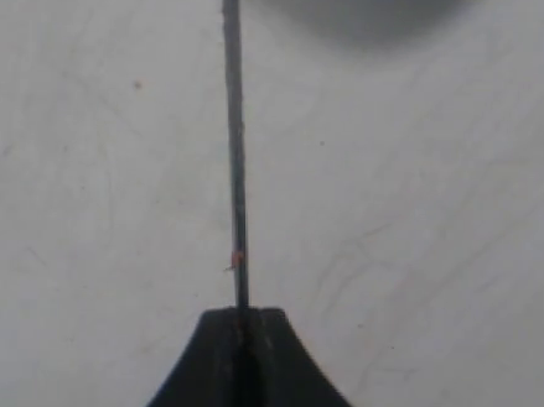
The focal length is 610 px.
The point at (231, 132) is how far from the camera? around 18.0 cm
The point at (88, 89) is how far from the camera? around 18.4 cm
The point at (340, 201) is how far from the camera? around 18.0 cm
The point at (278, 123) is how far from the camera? around 17.5 cm
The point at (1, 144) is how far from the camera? around 19.7 cm
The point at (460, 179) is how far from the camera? around 17.1 cm
